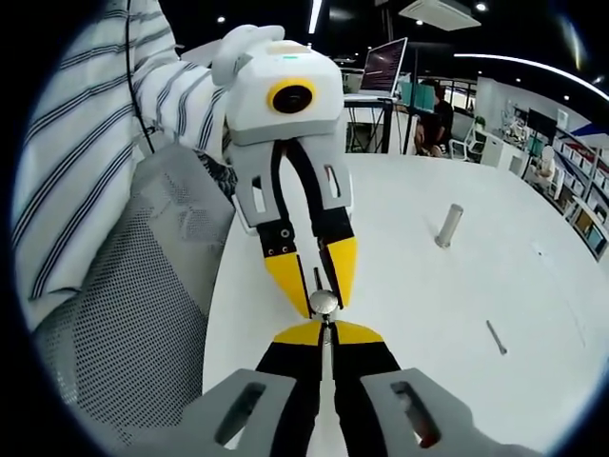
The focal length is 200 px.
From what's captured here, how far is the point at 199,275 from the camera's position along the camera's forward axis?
23.7cm

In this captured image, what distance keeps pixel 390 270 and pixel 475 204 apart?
321 mm

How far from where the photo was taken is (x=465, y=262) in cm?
23.2

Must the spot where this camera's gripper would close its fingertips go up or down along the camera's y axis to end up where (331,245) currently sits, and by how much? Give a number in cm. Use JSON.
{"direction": "up", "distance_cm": 5.4}

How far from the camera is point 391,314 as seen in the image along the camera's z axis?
18.5 centimetres

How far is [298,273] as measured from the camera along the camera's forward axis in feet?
0.401

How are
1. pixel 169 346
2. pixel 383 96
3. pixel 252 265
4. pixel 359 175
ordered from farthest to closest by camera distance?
pixel 383 96, pixel 359 175, pixel 252 265, pixel 169 346

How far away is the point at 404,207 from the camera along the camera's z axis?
0.337m

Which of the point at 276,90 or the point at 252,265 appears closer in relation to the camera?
the point at 276,90

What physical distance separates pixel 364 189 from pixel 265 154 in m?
0.286

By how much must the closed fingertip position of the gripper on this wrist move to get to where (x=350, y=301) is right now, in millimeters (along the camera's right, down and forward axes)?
(30, 9, 74)

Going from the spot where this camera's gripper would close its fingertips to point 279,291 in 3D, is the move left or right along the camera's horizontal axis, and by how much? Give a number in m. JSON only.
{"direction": "left", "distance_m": 0.046}

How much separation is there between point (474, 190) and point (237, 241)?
563mm

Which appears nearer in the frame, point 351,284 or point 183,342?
point 351,284

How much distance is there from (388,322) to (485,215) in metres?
0.349

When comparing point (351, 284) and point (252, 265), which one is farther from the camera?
point (252, 265)

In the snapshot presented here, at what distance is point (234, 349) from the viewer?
0.511ft

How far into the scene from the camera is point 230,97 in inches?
3.65

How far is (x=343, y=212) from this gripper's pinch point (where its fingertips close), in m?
0.077

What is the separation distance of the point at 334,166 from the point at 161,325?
0.237 meters

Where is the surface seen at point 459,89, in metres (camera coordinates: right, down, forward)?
(3.599, -3.645, 3.182)

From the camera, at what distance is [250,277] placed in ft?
0.738

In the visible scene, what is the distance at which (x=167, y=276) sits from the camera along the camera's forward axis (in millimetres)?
189

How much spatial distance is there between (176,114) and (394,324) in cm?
31.0

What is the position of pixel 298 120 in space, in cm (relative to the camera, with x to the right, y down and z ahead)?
(-1.2, -7.1, 11.3)

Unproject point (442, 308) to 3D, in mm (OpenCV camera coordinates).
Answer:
(139, 84, 182)

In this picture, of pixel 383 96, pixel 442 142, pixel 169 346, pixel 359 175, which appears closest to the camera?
pixel 169 346
